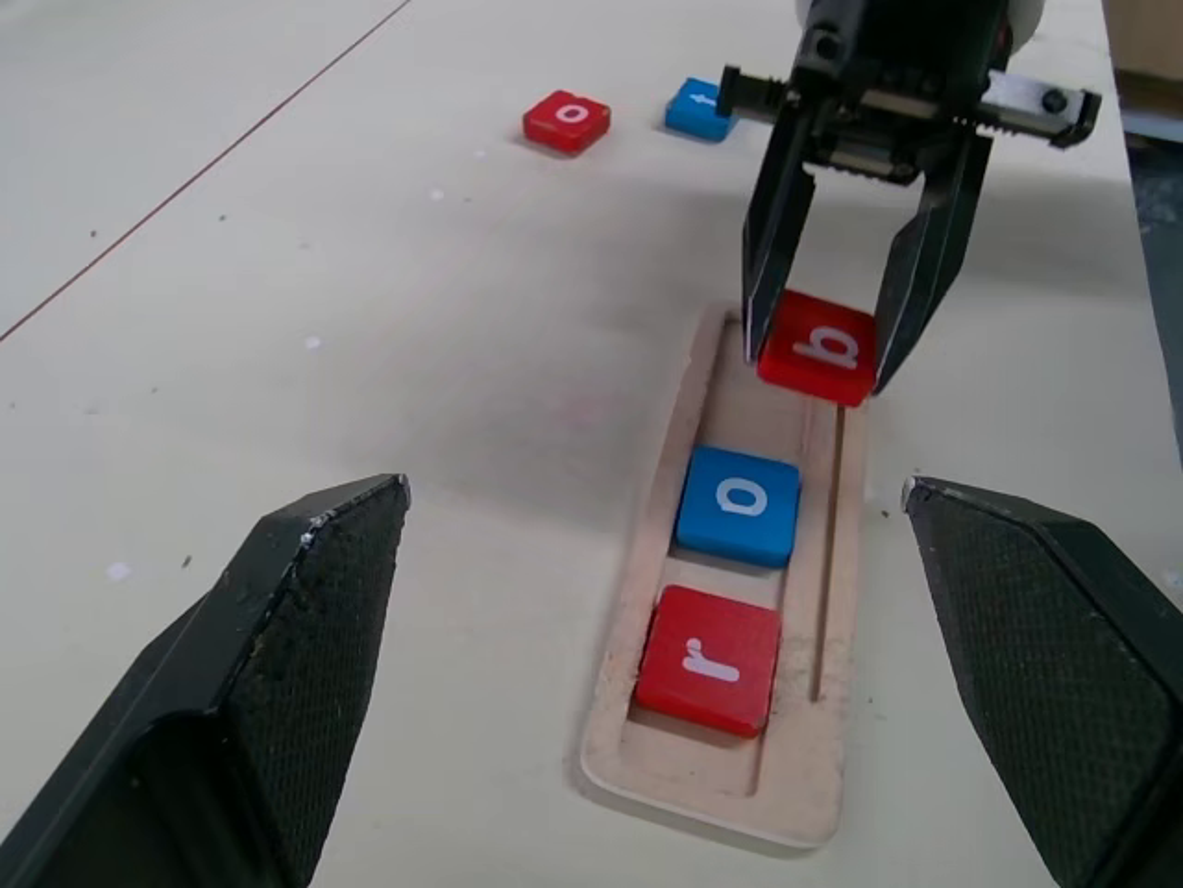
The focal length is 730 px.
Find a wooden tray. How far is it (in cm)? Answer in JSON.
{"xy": [769, 787], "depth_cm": 15.9}
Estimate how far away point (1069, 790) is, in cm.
6.9
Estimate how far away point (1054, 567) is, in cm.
7.2
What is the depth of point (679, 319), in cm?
25.2
